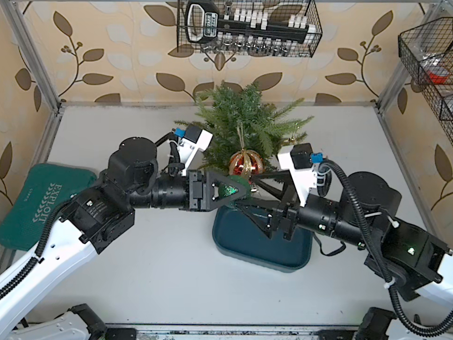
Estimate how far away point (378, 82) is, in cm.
118.9
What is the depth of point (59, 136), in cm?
115.5
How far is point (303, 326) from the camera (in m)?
0.79
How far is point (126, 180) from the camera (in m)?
0.49
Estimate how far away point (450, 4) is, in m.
0.92
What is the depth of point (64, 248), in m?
0.46
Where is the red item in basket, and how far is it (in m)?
(435, 79), 0.837 m
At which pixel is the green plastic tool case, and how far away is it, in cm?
(45, 188), 96.4 cm
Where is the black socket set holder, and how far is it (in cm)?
(248, 30), 85.1 cm
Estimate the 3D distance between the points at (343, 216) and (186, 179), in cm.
24.3
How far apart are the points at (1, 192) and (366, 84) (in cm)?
121.9
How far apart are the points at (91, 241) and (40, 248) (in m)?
0.07
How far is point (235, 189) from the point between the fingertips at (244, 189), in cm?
3.8
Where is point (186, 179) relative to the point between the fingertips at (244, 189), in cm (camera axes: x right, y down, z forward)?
-10.1, -2.2, -4.0
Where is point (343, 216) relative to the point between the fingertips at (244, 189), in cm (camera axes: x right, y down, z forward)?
12.7, 2.2, -11.3
